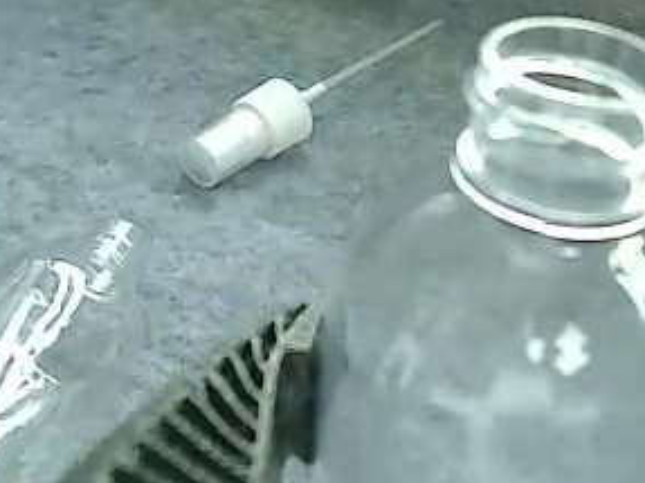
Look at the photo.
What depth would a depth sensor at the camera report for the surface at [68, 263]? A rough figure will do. roughly 12 inches
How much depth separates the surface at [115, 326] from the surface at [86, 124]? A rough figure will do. roughly 3 inches
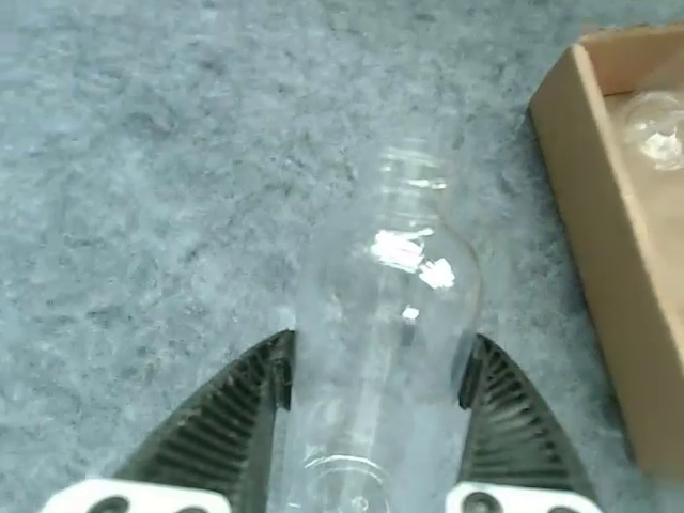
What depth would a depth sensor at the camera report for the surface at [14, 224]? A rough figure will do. roughly 7 inches
